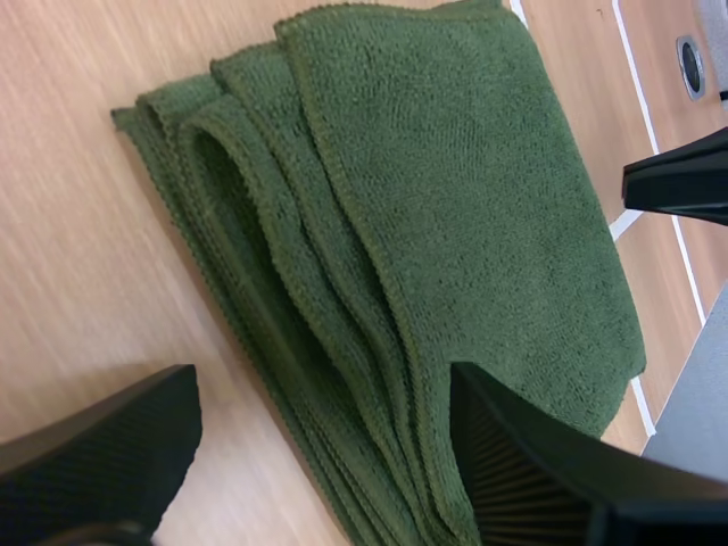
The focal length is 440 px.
Estimate the distance between the camera and the point at (527,509). Report lengths in cm. Just the number.
7.0

How far from the camera would you say the point at (511,226) is, in cm? Just the number.
17.5

how far apart the point at (545,222) and the point at (527,509)
Report lengths in cm. Just the number.
14.1

Camera-to-point at (692,41) range, in cm? Just the number.
47.5

